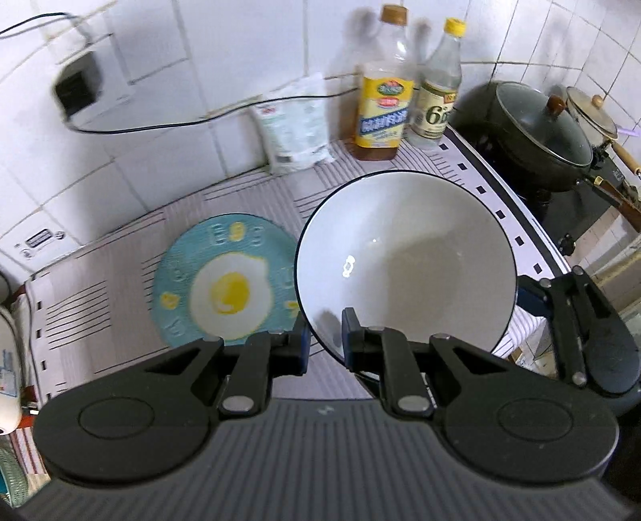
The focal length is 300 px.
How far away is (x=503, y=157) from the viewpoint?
482 mm

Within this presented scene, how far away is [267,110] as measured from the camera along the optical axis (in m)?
0.37

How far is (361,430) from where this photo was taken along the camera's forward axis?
5.3 centimetres

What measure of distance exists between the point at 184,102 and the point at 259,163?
0.18 meters

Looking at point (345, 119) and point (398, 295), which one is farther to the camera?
point (345, 119)

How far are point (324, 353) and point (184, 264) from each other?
21.2 centimetres

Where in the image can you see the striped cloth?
(100,289)

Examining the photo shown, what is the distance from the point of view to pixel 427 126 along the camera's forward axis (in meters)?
0.46

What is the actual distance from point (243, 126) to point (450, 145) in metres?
0.38

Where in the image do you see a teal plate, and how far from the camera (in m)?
(224,281), 0.363 m

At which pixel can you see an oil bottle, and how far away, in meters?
(385, 96), 0.372 meters

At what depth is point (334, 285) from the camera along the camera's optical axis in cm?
16.4

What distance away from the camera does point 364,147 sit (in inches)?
18.12

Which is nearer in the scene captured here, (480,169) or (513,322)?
(513,322)

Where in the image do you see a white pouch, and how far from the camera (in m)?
(295, 124), 0.393 m

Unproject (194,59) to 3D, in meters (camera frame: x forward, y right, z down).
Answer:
(0.284, -0.155, -0.227)

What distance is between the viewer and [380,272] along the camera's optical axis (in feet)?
0.58

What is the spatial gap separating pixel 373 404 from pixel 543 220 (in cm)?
65.4

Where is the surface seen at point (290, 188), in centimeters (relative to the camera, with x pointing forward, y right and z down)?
(46.1, -5.3, -9.5)

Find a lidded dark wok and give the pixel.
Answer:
(529, 132)

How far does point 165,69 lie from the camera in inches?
10.82

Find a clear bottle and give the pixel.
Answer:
(439, 88)

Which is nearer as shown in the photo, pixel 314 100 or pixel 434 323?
pixel 434 323
